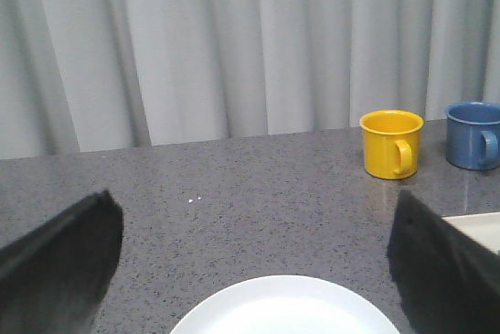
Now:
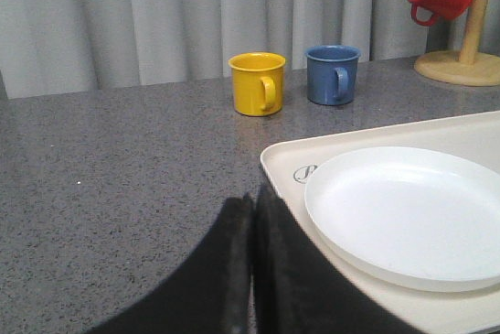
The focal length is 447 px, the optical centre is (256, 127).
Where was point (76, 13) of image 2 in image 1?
[213, 69]
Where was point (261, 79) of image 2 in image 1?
[396, 142]
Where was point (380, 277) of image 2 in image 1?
out of view
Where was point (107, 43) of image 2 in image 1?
[239, 95]
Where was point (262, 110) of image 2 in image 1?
[396, 174]
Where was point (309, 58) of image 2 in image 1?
[450, 118]
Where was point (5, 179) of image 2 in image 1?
[150, 236]
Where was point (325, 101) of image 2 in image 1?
[469, 165]
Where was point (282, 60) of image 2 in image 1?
[420, 121]
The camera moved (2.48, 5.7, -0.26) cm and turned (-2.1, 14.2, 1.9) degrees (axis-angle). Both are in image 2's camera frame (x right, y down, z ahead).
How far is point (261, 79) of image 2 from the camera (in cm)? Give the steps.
In image 1: (396, 142)
Lens distortion: small
With the camera's turn undone = (396, 142) rotated by (2.1, -14.2, -1.9) degrees = (281, 123)
Disparity in y = 123 - 79 = 44 px
Pixels from centre = 123 - 127 = -4 px
Depth = (focal length * move down - pixels from centre * move ahead) / disparity = (447 * 5.7 - (-4) * (-0.26)) / 44 = (2547.9 - 1.04) / 44 = 2546.86 / 44 = 57.9 cm
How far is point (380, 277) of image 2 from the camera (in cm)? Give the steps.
In image 1: out of view, so can't triangulate
Depth ~ 32.0 cm
